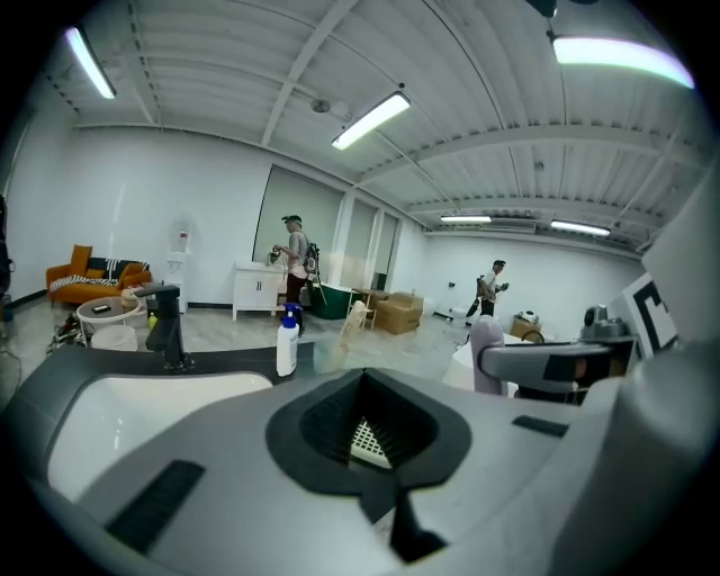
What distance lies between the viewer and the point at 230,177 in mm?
1912

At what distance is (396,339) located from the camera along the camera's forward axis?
256.7cm

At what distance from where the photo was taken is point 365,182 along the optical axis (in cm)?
297.0

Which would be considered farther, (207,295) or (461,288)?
(461,288)

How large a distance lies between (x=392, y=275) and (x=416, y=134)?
3.352 meters

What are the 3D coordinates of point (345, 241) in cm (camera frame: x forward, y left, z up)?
(344.3, 30.4, 96.7)

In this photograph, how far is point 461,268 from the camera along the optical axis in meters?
4.224

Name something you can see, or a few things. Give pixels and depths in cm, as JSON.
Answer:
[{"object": "soap", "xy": [485, 341], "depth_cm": 11.8}]

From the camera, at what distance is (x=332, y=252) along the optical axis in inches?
134.67

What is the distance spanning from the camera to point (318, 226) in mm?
3144

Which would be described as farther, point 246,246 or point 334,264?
point 334,264

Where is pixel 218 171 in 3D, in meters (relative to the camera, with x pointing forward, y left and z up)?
(1.782, 2.115, 1.738)

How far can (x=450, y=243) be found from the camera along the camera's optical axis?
4478 mm

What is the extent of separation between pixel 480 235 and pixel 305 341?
451.7 centimetres

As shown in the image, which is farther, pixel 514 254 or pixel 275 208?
pixel 514 254

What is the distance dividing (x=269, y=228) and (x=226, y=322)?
163.0 cm

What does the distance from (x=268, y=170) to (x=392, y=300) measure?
3.149 m

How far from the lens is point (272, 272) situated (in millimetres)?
2234
